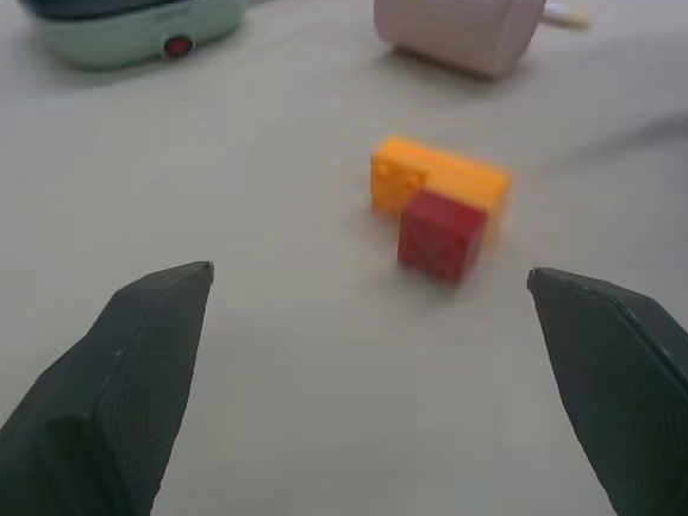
Input: Can you tell how far the spot at pixel x=446, y=290 is from the camera? Tell me briefly.
Output: 21.4cm from the camera.
Input: Can you tell how far the spot at pixel x=579, y=392 is from the camera? Tell me briefly.
Output: 8.1cm from the camera.
Input: Can you tell how far the spot at pixel x=618, y=310 is from the camera? Tell me briefly.
Output: 7.3cm from the camera.
Input: Can you tell how far the spot at pixel x=499, y=203 is from the camera? Tell me briefly.
Output: 21.6cm from the camera.
Input: Can you tell how far the spot at pixel x=652, y=318 is from the camera? Tell me briefly.
Output: 7.0cm from the camera.
Input: Can you tell how far the spot at pixel x=620, y=513 is from the camera? Tell me briefly.
Output: 7.0cm from the camera.
